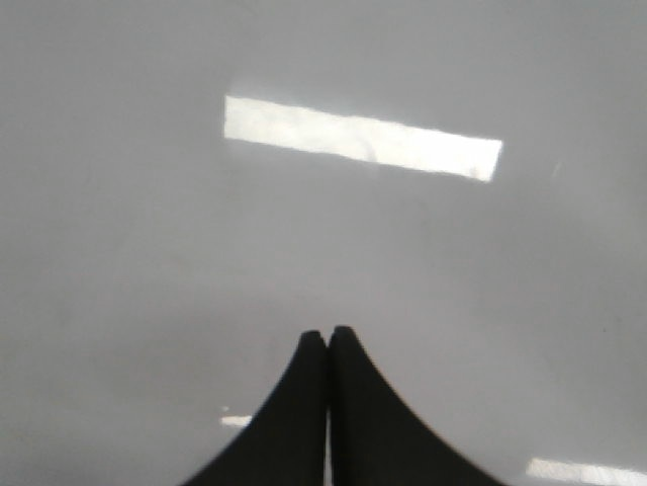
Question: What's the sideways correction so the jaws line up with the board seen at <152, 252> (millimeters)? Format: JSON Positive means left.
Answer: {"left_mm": 67}

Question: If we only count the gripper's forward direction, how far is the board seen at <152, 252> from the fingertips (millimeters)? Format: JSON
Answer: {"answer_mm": 79}

